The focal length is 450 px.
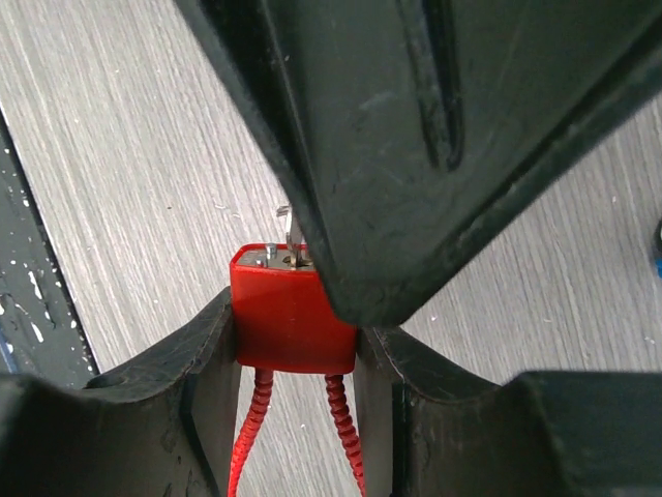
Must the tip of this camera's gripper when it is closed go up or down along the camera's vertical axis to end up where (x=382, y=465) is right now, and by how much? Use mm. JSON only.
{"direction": "down", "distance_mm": 22}

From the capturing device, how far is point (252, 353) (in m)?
0.119

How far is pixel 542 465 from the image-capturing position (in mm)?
35

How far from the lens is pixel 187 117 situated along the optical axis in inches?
9.50

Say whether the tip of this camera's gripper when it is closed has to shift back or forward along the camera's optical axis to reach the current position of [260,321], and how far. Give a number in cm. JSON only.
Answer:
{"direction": "back", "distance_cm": 3.4}

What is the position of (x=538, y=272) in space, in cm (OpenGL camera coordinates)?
(10.4, -1.2, -22.9)

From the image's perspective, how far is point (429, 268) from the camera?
70mm

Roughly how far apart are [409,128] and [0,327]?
0.335 meters

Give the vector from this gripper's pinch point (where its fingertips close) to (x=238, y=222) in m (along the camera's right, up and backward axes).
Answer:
(-0.041, 0.032, -0.100)

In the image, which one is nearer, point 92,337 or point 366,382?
point 366,382

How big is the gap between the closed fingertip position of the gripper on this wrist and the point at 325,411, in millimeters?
139

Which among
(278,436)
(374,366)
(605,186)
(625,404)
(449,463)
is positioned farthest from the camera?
(278,436)

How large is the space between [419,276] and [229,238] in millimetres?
194

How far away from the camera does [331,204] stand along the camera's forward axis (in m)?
0.070

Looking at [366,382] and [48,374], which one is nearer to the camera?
[366,382]

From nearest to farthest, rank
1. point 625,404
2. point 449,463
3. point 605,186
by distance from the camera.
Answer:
point 625,404
point 449,463
point 605,186

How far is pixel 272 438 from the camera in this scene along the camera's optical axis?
0.894 ft

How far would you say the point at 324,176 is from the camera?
6.8 centimetres

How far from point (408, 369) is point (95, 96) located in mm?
246

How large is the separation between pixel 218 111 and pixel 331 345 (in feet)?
0.553

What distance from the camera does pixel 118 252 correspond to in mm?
264

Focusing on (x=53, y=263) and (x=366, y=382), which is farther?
(x=53, y=263)

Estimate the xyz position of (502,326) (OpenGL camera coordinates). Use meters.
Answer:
(0.089, -0.041, -0.237)

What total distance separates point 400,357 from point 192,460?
43 millimetres

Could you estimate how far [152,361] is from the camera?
8.5 cm

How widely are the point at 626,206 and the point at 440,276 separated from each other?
0.193 m

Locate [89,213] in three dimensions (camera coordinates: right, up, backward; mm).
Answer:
(-146, 21, -262)
